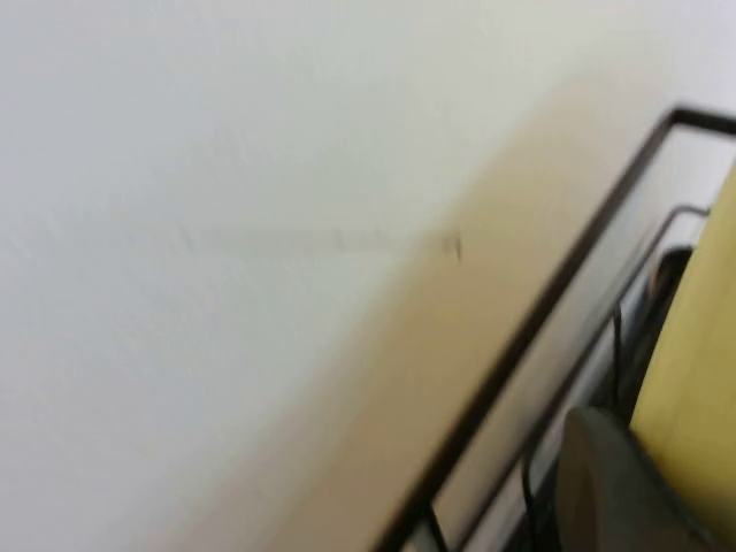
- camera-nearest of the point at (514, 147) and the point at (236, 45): point at (236, 45)
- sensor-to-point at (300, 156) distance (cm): 17
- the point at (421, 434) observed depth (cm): 25
